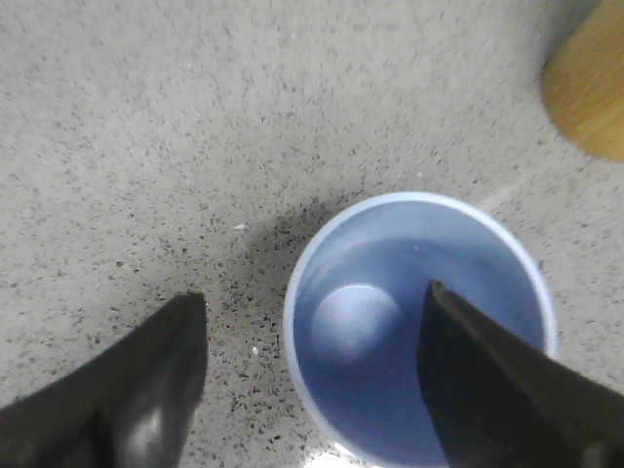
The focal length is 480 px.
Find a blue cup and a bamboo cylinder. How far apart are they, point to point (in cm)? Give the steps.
Blue cup: at (365, 270), depth: about 22.8 cm
Bamboo cylinder: at (583, 75), depth: about 23.9 cm
Difference in the image plane: about 14.5 cm
Depth difference = 23.9 - 22.8 = 1.1 cm
Distance = sqrt(difference in the image plane^2 + depth difference^2) = sqrt(14.5^2 + 1.1^2) = 14.5 cm
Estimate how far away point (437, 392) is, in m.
0.105
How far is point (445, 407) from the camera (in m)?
0.101
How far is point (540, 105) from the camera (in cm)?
27.7
